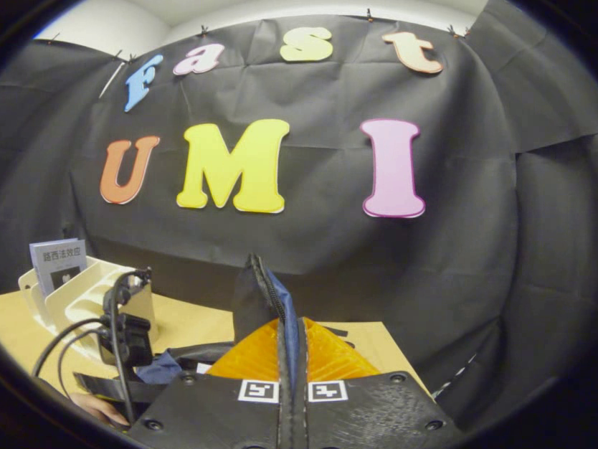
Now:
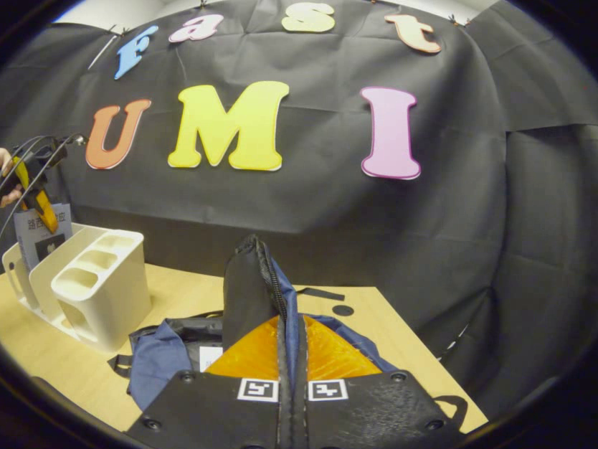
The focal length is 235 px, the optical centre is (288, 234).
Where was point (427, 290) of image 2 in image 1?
[434, 325]
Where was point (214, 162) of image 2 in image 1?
[219, 204]
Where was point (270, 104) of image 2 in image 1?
[271, 144]
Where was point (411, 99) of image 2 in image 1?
[414, 129]
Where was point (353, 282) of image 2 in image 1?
[358, 318]
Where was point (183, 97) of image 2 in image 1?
[189, 136]
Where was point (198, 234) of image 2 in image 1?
[207, 272]
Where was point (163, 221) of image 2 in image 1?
[173, 259]
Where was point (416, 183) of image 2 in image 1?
[421, 220]
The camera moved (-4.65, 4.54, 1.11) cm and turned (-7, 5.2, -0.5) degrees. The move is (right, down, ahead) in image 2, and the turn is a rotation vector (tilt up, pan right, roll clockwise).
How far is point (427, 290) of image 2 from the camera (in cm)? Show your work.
Same point in image 1: (434, 325)
Lens distortion: too large to triangulate
Depth: about 61.9 cm
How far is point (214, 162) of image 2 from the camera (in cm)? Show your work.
Same point in image 1: (219, 204)
Lens distortion: too large to triangulate
Depth: about 60.2 cm
